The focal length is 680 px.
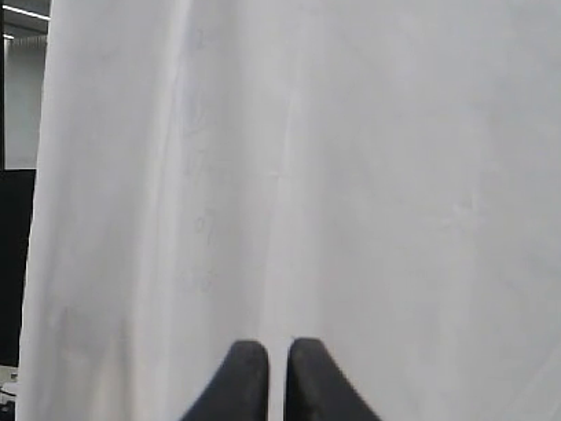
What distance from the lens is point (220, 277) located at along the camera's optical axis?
82.9 cm

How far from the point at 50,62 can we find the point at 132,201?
23.2 cm

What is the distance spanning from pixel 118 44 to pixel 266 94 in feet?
0.73

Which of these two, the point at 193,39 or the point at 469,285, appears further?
the point at 193,39

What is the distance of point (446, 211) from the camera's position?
71.2 cm

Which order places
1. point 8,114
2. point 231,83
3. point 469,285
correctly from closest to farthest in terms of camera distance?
point 469,285, point 231,83, point 8,114

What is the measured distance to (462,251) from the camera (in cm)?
70.6

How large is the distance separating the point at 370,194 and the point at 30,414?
601 millimetres

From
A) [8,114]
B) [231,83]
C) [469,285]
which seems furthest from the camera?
[8,114]

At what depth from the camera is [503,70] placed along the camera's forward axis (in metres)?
0.68

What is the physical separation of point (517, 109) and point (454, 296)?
0.20m

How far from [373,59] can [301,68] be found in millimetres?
84

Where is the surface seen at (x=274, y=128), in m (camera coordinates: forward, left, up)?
(0.789, 0.007, 0.095)

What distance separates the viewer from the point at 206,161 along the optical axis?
83.0 cm

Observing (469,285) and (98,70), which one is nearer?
(469,285)

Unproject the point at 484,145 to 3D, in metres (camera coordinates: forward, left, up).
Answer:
(0.694, -0.205, 0.066)

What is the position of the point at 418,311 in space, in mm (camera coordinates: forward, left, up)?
(727, -147, -108)

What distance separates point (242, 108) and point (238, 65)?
0.165 feet

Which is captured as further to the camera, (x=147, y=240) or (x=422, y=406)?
(x=147, y=240)

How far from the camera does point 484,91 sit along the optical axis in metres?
0.69

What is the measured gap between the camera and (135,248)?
0.85 meters

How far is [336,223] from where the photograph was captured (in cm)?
76.2

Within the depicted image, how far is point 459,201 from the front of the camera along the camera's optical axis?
705 mm
